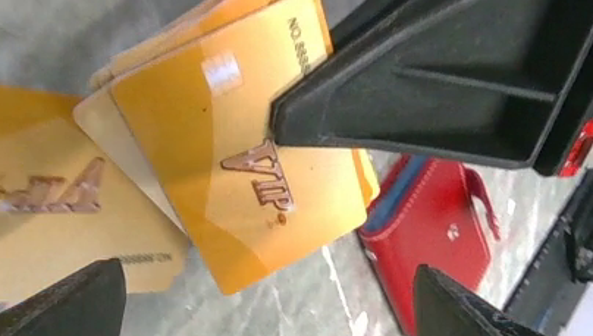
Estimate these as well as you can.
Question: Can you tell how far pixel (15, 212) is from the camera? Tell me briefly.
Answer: The camera sees pixel (15, 212) at a depth of 16.4 cm.

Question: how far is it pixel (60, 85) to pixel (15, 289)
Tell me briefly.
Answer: The segment joining pixel (60, 85) and pixel (15, 289) has a length of 5.6 cm.

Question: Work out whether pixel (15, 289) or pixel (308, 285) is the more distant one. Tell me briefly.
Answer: Of pixel (15, 289) and pixel (308, 285), the camera is farther from pixel (308, 285).

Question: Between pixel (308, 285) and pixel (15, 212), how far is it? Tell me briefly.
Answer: Pixel (15, 212) and pixel (308, 285) are 13.9 cm apart.

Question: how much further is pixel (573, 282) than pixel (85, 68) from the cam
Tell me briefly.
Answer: Depth-wise, pixel (573, 282) exceeds pixel (85, 68) by 39.5 cm.

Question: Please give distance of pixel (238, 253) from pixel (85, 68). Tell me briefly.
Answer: The distance from pixel (238, 253) to pixel (85, 68) is 6.8 cm.

